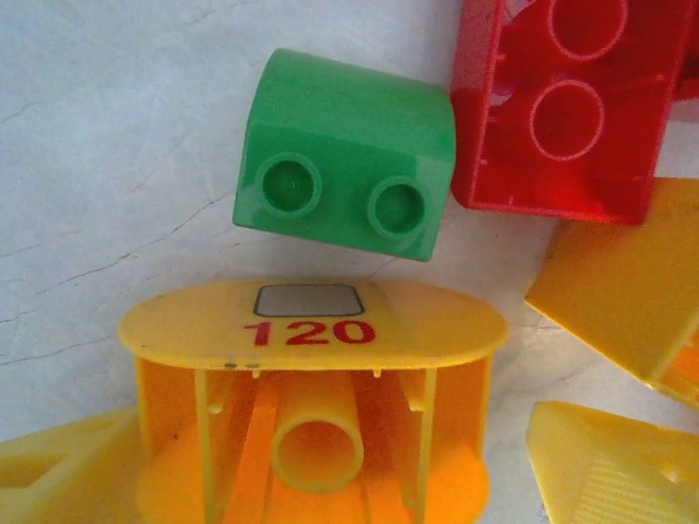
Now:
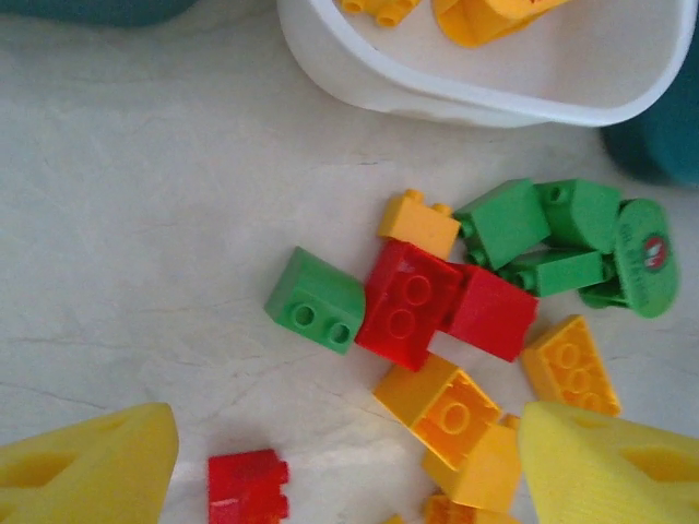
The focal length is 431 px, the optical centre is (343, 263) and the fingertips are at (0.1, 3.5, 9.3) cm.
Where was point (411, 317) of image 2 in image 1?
[588, 93]
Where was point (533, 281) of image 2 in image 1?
out of view
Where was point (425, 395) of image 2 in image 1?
[675, 282]
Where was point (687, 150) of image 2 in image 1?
out of view
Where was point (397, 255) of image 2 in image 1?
out of view
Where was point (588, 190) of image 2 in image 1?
out of view
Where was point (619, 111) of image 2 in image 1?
out of view
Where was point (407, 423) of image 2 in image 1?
[638, 365]
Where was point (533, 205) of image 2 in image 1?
out of view
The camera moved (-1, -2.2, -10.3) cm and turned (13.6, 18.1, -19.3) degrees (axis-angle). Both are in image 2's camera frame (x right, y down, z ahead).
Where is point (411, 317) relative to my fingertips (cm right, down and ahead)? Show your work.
Same point in image 1: (588, 93)
Lens distortion: small
With the camera's turn undone = (588, 93) rotated by (-13.6, -18.1, 19.3) degrees = (445, 269)
Parallax in y = 269 - 317 = -48 px
Pixels from centre = 269 - 263 = 6 px
Depth = (focal length × move down - pixels from centre × move ahead) / parallax = (431 × (-2.2) - 6 × (-10.3)) / (-48) = (-948.2 - (-61.8)) / (-48) = -886.4 / (-48) = 18.5 cm
Right of the camera = (x - centre x) × depth / focal length = (411 - 343) × 18.5 / 431 = 2.9 cm
Down from the camera = (y - centre y) × depth / focal length = (317 - 263) × 18.5 / 431 = 2.3 cm
From the fingertips = (right, down, depth) - fingertips = (2.9, 2.3, 18.5) - (0.1, 3.5, 9.3) = (2.8, -1.2, 9.2) cm
Would the fingertips close on that exact spot? no
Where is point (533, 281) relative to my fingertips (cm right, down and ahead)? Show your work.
Same point in image 1: out of view, so can't triangulate
Depth by eye ≈ 19.6 cm
Right of the camera = (x - centre x) × depth / focal length = (533 - 343) × 19.6 / 431 = 8.6 cm
Down from the camera = (y - centre y) × depth / focal length = (281 - 263) × 19.6 / 431 = 0.8 cm
From the fingertips = (right, down, depth) - fingertips = (8.6, 0.8, 19.6) - (0.1, 3.5, 9.3) = (8.5, -2.7, 10.3) cm
Would the fingertips close on that exact spot? no
